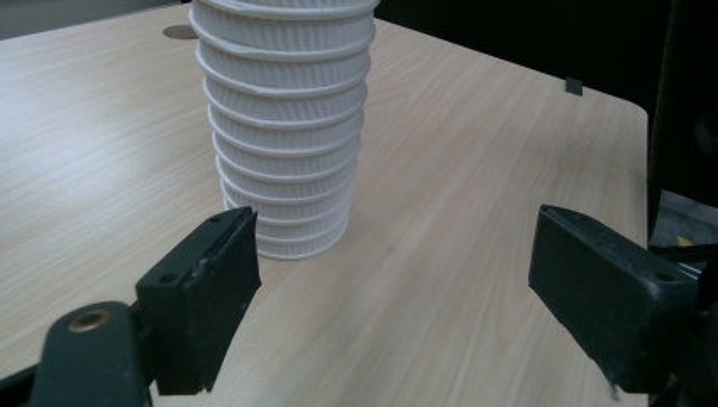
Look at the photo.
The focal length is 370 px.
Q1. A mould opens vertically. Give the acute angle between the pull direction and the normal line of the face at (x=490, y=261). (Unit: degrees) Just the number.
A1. 0

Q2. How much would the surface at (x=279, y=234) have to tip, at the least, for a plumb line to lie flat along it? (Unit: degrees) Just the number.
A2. 2

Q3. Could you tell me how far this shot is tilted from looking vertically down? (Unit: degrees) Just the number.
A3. 47

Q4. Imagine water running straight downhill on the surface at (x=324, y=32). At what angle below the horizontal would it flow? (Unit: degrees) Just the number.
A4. 89

